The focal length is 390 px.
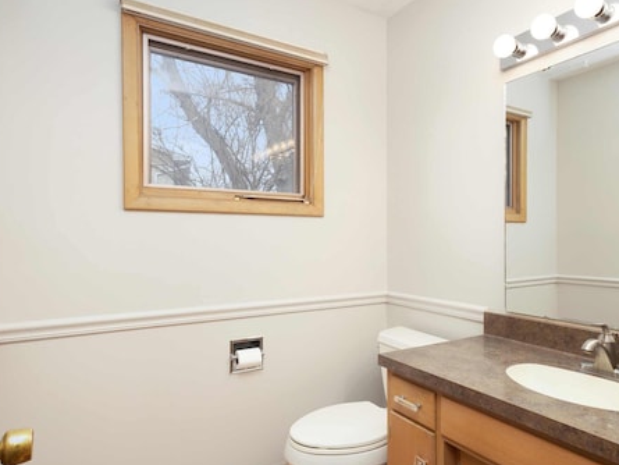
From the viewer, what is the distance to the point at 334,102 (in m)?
2.12

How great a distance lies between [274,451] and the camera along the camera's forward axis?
6.26 feet

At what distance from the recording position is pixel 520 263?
1.56 meters

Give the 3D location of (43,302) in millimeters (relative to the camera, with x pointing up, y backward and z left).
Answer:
(-268, -1520, 991)

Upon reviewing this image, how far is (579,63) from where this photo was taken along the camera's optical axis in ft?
4.52

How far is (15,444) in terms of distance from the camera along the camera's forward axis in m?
0.58

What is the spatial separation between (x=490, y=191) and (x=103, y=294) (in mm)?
1699

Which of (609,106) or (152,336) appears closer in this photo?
(609,106)

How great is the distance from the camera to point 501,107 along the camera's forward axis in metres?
1.64

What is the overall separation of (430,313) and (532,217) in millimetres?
706

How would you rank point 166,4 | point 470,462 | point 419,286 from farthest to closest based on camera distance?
point 419,286 > point 166,4 > point 470,462

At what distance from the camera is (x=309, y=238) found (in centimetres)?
203

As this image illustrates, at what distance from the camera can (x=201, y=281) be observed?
1.79 m

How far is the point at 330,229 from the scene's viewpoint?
210cm

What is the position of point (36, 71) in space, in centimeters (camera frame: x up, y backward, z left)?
(59, -153, 100)

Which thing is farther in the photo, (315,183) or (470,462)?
(315,183)

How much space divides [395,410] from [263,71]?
1712 mm

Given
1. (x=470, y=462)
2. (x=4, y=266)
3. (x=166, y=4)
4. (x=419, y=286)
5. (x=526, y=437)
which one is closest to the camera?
(x=526, y=437)

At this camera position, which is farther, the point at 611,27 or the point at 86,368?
the point at 86,368

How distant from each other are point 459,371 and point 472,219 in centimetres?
83

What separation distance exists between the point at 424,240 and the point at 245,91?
1.20 meters

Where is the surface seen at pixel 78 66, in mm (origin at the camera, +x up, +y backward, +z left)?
(639, -1591, 885)

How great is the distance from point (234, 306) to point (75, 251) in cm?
68
